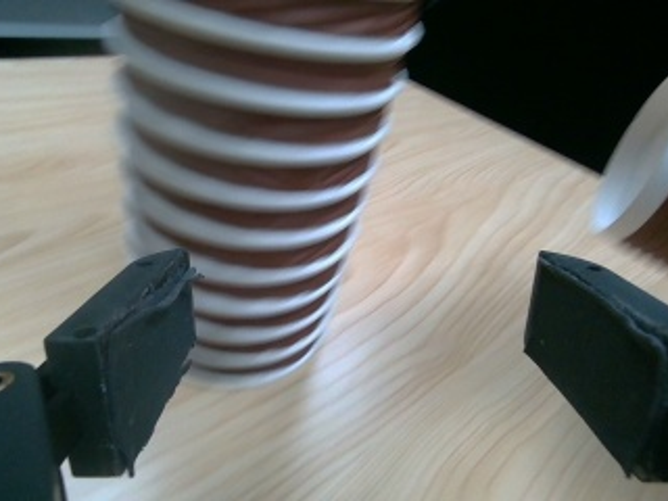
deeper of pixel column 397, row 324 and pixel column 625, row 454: pixel column 397, row 324
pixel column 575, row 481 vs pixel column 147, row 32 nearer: pixel column 147, row 32
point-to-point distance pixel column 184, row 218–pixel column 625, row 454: 11.5 centimeters
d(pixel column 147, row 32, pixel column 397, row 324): 16.9 centimeters
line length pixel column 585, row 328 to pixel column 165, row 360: 7.4 centimeters
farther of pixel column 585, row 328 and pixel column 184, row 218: pixel column 184, row 218
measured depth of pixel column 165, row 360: 7.9 centimeters
